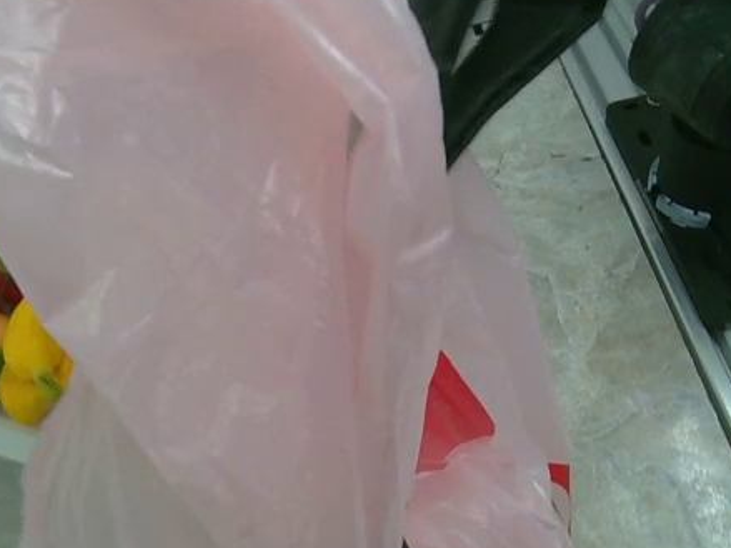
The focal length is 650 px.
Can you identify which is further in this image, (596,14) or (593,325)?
(593,325)

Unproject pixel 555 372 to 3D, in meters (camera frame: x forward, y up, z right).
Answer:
(0.382, -0.058, 0.111)

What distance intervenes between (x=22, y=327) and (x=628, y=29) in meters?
0.510

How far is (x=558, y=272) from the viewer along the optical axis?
1.389ft

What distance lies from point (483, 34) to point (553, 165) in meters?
0.360

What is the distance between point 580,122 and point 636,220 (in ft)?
0.336

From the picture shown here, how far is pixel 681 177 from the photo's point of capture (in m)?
0.397

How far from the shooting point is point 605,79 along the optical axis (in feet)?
1.719

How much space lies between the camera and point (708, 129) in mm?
337

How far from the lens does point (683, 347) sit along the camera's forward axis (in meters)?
0.376

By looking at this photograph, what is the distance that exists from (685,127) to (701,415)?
161mm

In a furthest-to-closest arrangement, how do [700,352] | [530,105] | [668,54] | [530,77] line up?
1. [530,105]
2. [700,352]
3. [668,54]
4. [530,77]

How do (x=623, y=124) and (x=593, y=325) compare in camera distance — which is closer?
(x=593, y=325)

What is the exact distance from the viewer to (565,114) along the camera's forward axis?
51.0 centimetres

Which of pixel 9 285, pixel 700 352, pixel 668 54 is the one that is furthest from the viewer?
pixel 9 285

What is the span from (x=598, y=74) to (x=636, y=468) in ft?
1.063

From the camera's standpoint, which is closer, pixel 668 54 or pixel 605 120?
pixel 668 54

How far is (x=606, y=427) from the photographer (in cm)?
35.6

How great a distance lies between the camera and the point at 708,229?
408mm

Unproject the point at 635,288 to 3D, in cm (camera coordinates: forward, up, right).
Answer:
(40.6, -1.0, 16.6)

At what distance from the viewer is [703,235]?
1.335 ft

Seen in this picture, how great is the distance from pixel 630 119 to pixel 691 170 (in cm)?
10.7

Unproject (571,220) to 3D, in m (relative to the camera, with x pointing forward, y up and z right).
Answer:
(0.447, 0.035, 0.139)
